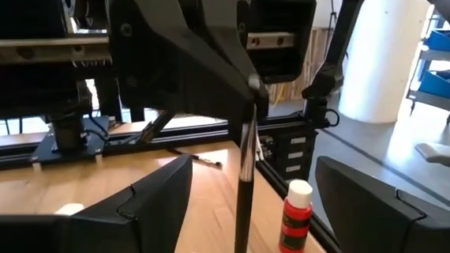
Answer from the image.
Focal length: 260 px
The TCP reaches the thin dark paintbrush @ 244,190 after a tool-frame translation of 0cm to the left, 0cm down and 1cm back.
